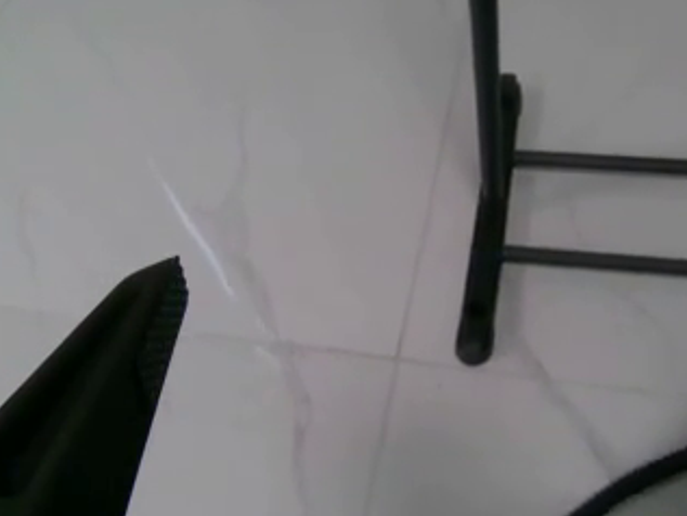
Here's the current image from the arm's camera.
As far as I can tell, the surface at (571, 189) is 34 inches from the camera.
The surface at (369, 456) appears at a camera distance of 29 inches.
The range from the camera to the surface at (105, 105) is 43 inches.
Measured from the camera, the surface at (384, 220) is 35 inches away.
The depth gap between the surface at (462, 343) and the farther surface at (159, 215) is 8 inches.
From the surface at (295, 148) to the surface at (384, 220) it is 7 inches.
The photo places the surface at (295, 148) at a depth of 38 inches.
